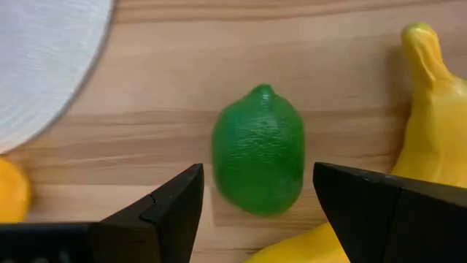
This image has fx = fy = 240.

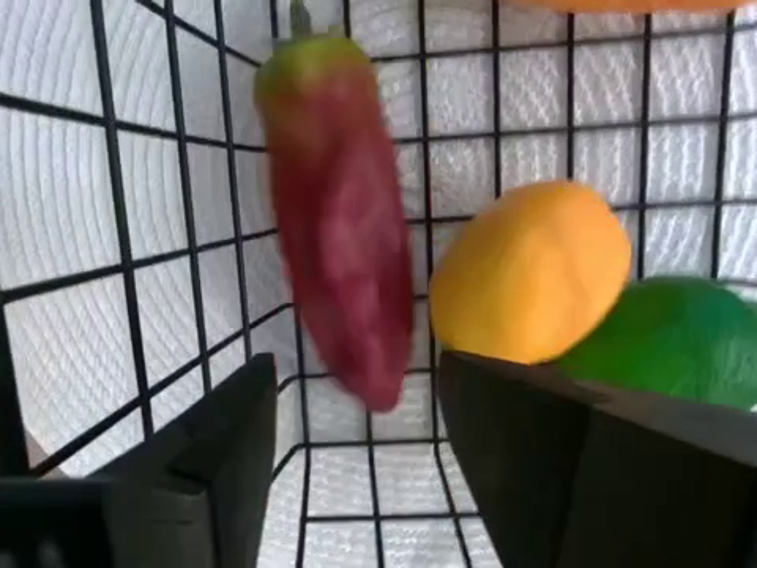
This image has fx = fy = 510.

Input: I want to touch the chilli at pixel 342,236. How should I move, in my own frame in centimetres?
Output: Left by 0.2 centimeters, up by 1.5 centimeters and forward by 5.3 centimeters
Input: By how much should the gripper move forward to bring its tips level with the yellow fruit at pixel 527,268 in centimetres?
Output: 4.4 centimeters
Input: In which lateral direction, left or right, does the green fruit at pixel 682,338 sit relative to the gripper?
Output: Right
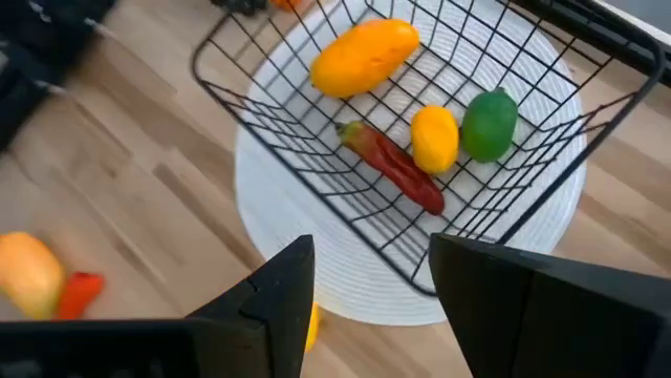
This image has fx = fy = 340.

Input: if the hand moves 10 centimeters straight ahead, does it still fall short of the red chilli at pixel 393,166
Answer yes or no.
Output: Yes
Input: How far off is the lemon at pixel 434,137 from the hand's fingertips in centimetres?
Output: 22.9 centimeters
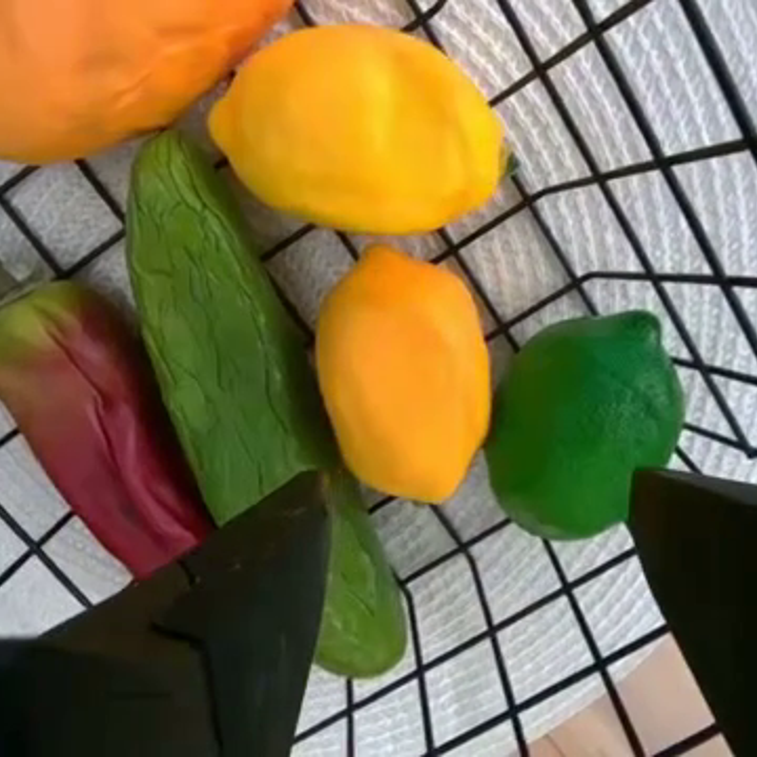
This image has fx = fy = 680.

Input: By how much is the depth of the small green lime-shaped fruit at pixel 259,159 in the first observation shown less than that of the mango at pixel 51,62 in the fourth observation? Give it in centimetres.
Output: 2.9 centimeters
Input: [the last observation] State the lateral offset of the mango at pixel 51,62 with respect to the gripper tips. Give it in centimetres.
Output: Left by 8.9 centimeters
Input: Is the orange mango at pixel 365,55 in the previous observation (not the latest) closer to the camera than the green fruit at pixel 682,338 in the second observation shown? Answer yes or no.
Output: No
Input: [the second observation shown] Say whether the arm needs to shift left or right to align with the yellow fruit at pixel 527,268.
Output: Right
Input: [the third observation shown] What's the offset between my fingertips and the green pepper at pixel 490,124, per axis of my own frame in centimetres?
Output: Right by 12.3 centimeters, up by 0.4 centimeters and forward by 21.2 centimeters
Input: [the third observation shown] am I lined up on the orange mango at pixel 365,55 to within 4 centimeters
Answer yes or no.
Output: No
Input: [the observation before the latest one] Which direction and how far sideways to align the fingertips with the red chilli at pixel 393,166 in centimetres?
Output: Right by 3.9 centimeters
